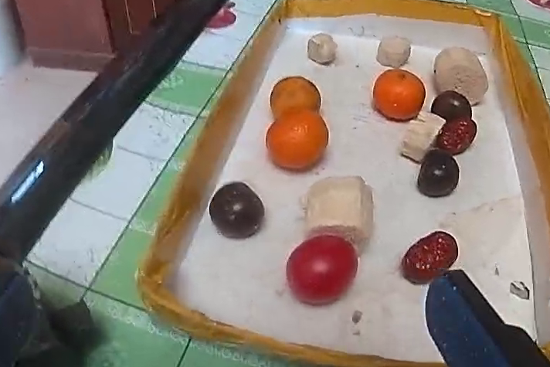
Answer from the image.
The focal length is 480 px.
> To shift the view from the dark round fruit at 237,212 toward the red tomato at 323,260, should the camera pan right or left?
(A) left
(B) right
(B) right
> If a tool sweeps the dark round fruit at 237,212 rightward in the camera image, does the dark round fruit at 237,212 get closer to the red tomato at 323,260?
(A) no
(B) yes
(B) yes
